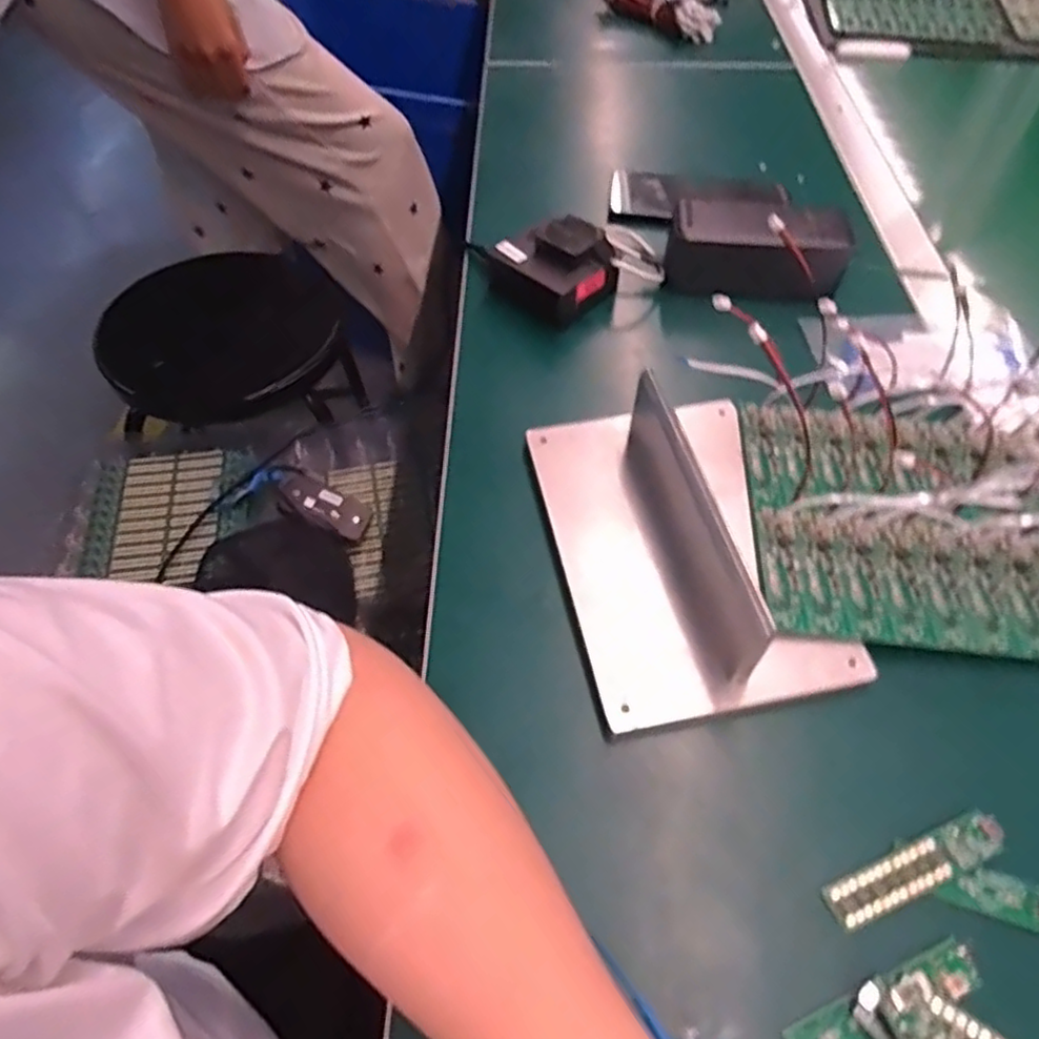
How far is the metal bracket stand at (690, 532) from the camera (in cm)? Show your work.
Edges: (646, 371), (743, 711)
Real size: about 19.2 cm
Size in the image = sqrt((743 - 646)^2 + (711 - 371)^2) = 354 px
Focal length: about 710 px
Distance from the camera = focal length * real size / size in the image = 710 * 19.2 / 354 = 38.5 cm
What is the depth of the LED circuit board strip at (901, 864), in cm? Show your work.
Edges: (830, 912), (1000, 826)
Real size: about 8.2 cm
Size in the image = sqrt((1000 - 830)^2 + (912 - 826)^2) = 191 px
Distance from the camera = focal length * real size / size in the image = 710 * 8.2 / 191 = 30.5 cm
